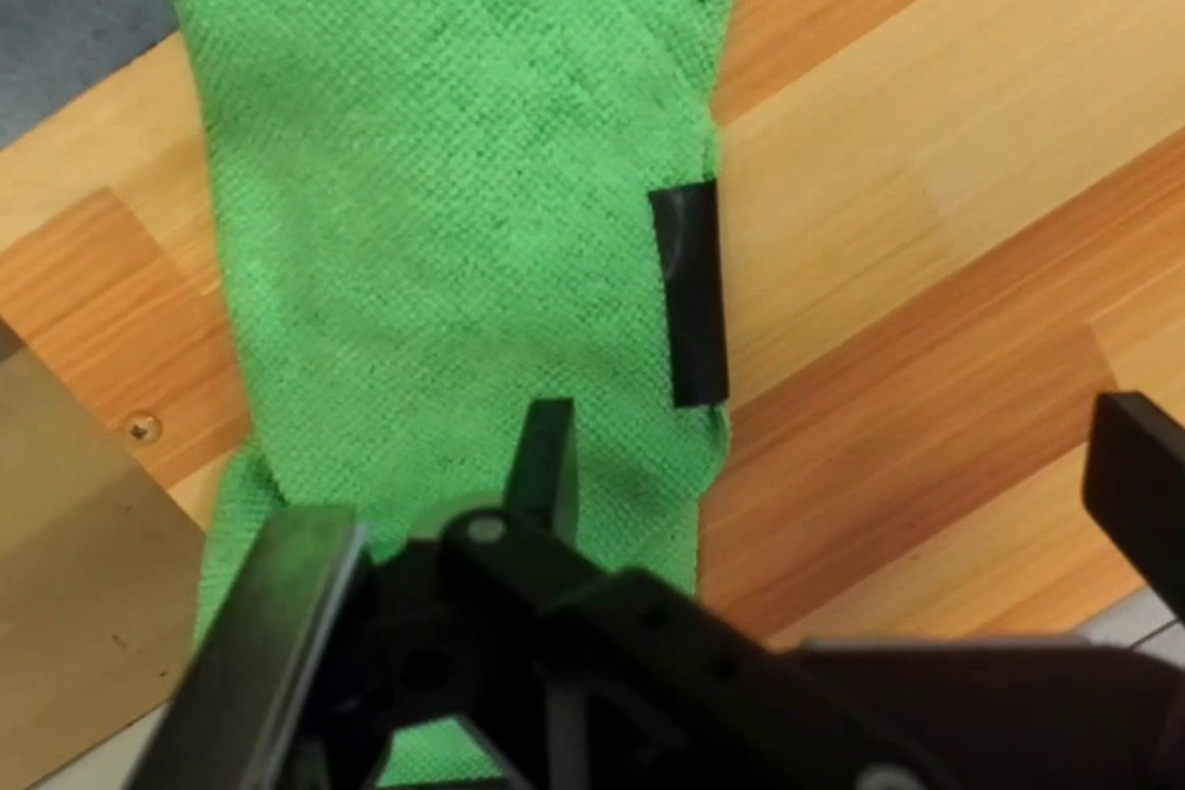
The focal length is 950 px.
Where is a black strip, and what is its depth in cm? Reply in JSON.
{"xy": [685, 204], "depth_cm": 20.6}
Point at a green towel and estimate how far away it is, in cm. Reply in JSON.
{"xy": [454, 9], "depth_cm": 18.2}
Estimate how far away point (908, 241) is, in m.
0.221
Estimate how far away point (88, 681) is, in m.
0.336
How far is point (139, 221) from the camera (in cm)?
20.3
